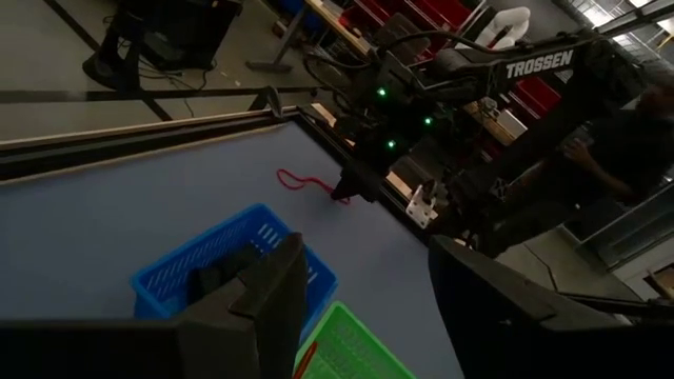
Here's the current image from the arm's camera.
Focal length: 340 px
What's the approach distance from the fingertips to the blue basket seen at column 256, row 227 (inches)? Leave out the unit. 8.5
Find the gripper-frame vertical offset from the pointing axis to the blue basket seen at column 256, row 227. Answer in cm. down: 9.6
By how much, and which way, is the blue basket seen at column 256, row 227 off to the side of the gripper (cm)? left: 9.5
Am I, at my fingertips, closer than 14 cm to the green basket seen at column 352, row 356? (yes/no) no
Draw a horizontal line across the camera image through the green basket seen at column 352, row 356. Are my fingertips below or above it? above
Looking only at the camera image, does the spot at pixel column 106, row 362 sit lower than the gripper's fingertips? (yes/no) yes
